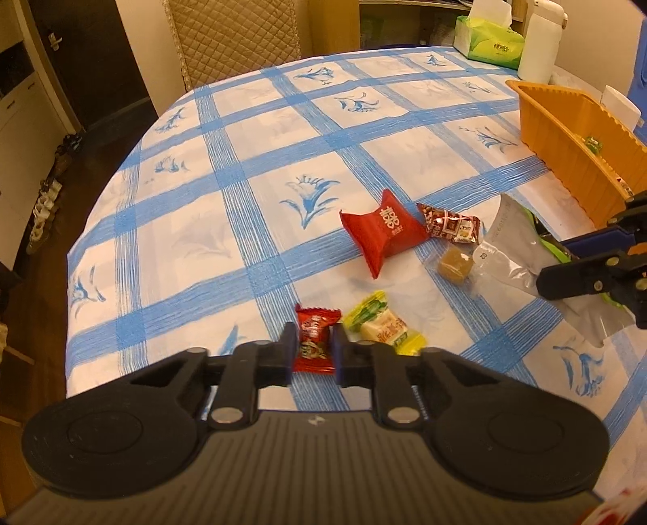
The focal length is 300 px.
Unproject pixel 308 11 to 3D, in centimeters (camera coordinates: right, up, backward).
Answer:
(-3.0, 101.8, -94.8)

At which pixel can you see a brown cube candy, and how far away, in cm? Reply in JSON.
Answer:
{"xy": [457, 265], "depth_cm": 18.5}

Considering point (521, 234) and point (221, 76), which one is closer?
point (521, 234)

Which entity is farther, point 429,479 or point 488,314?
point 488,314

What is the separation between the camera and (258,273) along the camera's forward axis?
20.8 cm

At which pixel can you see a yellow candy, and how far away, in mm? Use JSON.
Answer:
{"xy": [382, 323], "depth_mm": 169}

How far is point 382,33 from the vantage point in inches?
42.17

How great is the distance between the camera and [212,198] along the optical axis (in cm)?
25.6

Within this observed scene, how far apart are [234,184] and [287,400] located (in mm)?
189

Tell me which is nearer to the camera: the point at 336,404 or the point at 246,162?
the point at 336,404

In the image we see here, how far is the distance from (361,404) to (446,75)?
48.3 cm

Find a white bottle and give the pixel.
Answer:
(540, 40)

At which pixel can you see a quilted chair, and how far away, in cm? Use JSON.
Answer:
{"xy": [239, 32], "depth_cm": 79.0}

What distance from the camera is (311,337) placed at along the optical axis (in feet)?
0.484

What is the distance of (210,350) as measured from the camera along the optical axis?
179mm

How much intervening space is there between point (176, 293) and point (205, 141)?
0.194 m

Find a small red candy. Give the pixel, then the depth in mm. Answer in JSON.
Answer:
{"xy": [314, 343], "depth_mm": 146}

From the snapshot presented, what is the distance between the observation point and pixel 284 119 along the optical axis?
32.1 cm

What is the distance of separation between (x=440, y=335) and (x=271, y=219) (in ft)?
0.496

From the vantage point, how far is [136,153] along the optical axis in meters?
0.322

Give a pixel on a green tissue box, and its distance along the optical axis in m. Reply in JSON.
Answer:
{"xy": [487, 42], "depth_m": 0.403}

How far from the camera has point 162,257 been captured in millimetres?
223

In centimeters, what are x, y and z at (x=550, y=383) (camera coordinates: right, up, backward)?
(15.7, -8.5, -14.1)
